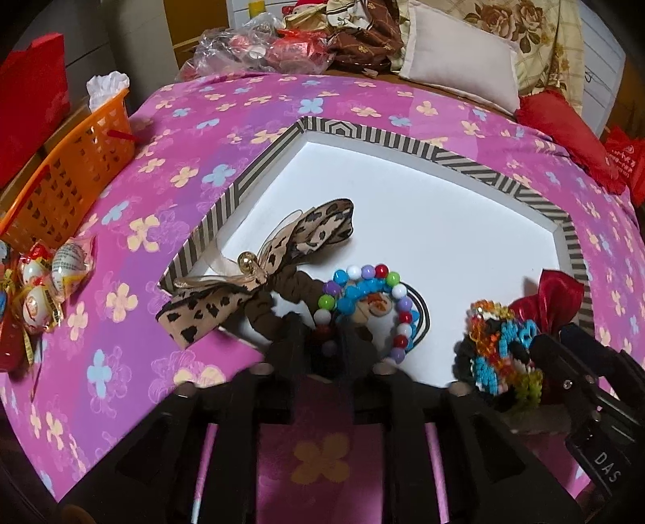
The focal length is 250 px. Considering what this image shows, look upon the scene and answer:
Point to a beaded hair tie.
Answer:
(504, 355)

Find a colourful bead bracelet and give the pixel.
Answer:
[363,306]

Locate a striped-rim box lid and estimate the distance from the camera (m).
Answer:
(403, 141), 0.220 m

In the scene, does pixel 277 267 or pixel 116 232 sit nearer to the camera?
pixel 277 267

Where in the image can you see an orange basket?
[69, 177]

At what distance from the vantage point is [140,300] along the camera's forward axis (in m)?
0.17

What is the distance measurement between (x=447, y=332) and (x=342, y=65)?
2.438 ft

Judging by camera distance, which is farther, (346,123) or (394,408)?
(346,123)

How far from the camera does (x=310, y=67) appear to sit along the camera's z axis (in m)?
0.48

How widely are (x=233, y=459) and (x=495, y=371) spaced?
0.524 feet

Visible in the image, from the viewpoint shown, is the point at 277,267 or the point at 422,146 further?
the point at 422,146

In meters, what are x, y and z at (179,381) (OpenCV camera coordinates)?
(-0.098, 0.082, 0.141)

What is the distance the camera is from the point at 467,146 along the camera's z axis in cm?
26.1

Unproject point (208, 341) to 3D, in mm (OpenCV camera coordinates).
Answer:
(-78, 54, 157)

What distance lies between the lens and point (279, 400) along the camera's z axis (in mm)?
70

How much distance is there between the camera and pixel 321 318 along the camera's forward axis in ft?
0.44

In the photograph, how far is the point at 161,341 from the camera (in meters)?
0.16

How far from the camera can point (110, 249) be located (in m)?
0.20

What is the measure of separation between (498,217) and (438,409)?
8.88 inches

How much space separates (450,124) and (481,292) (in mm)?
297

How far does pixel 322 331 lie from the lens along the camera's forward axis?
13.1cm

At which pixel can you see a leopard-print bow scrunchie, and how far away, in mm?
[282,262], 157 mm
